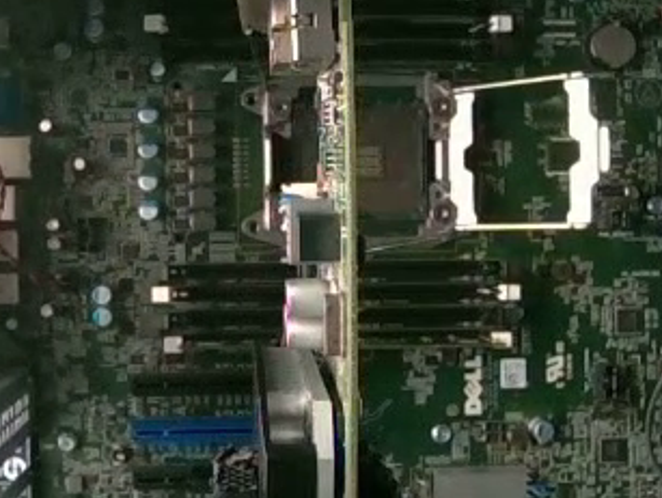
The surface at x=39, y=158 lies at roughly 0.36 m from the camera.
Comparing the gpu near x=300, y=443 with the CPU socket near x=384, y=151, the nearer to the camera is the gpu.
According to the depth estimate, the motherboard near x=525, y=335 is 0.39 m from the camera.
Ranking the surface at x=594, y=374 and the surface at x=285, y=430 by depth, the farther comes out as the surface at x=594, y=374.
